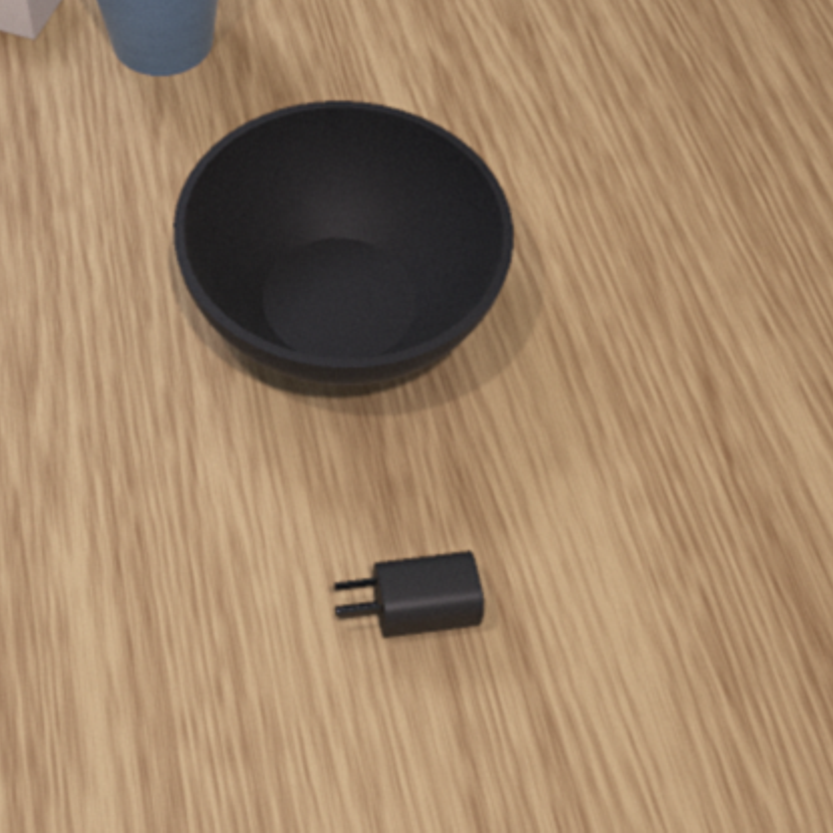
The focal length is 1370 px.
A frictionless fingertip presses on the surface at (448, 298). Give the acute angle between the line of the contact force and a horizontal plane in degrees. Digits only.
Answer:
43
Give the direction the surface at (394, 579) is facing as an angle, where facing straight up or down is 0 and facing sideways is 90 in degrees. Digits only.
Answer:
2
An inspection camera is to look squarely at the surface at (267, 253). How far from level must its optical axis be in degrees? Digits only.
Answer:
50
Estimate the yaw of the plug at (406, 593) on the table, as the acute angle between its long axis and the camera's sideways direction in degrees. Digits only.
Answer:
11
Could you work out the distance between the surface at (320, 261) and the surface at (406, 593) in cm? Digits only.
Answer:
19
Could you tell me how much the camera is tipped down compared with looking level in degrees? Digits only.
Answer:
59
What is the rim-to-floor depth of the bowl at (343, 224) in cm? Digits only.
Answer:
6
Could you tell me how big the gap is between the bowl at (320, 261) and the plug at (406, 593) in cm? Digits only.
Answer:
8
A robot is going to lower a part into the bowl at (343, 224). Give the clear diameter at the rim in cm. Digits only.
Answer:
15
